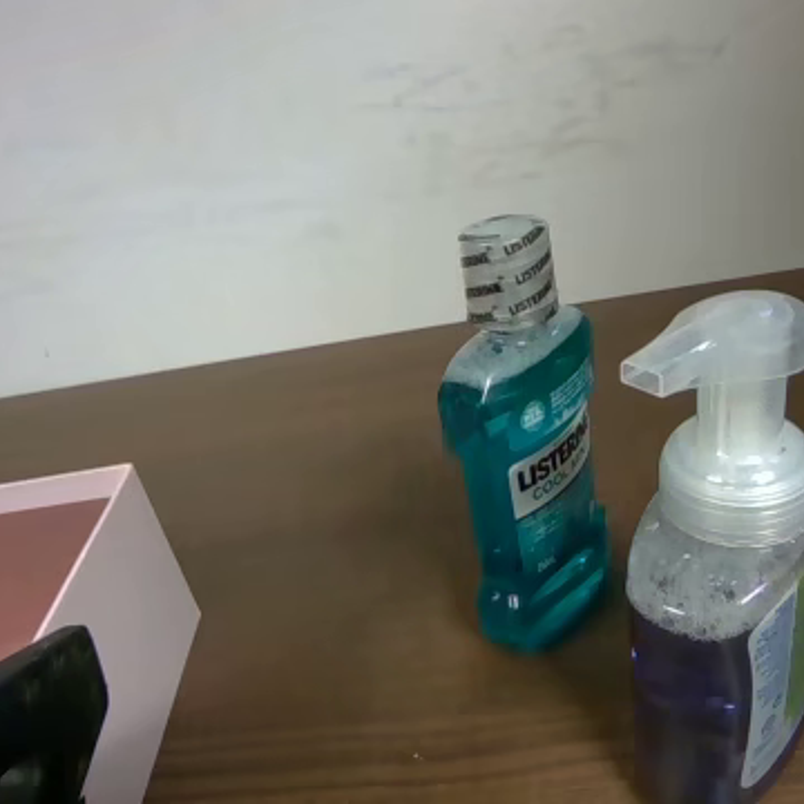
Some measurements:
The approach-axis offset between the TCP and the teal mouthwash bottle at x=512, y=398 is 157 mm.
The teal mouthwash bottle at x=512, y=398 lies to the gripper's right.
